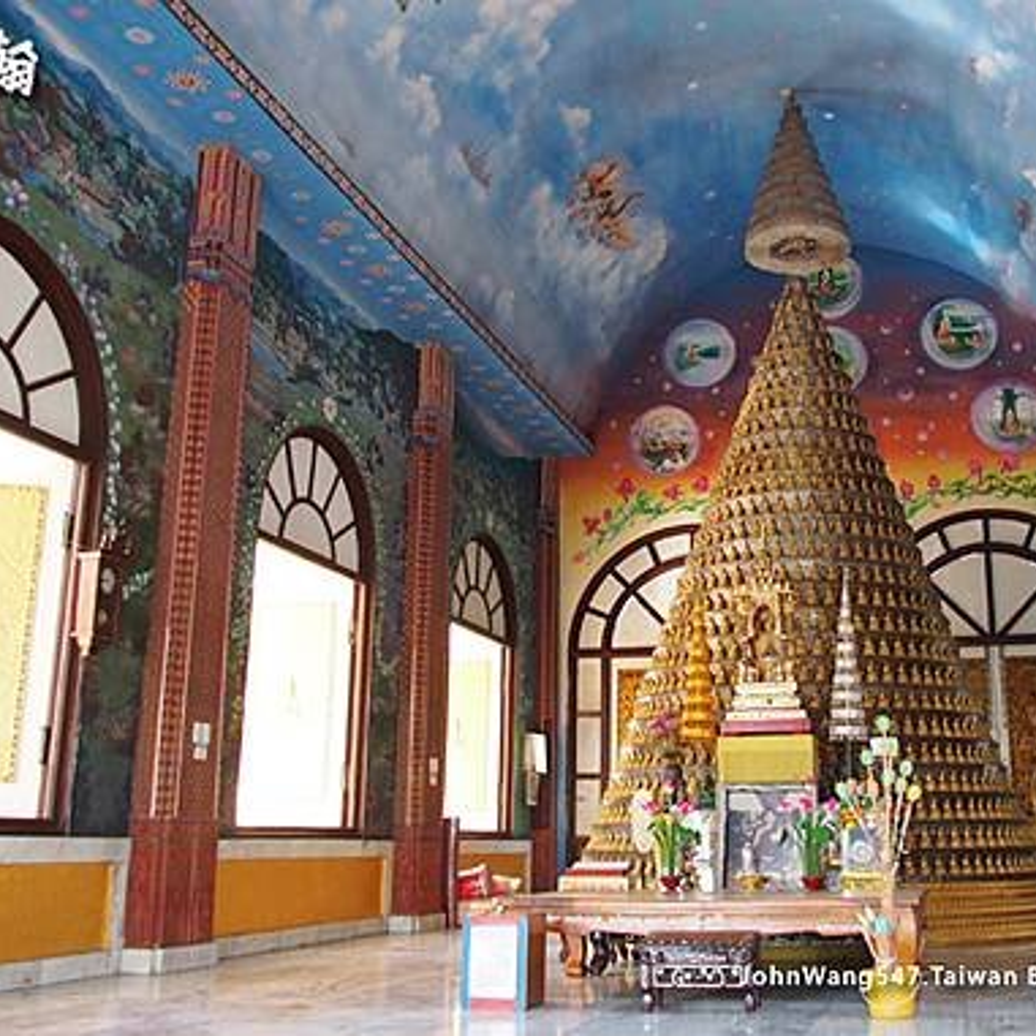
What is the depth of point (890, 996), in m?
6.098
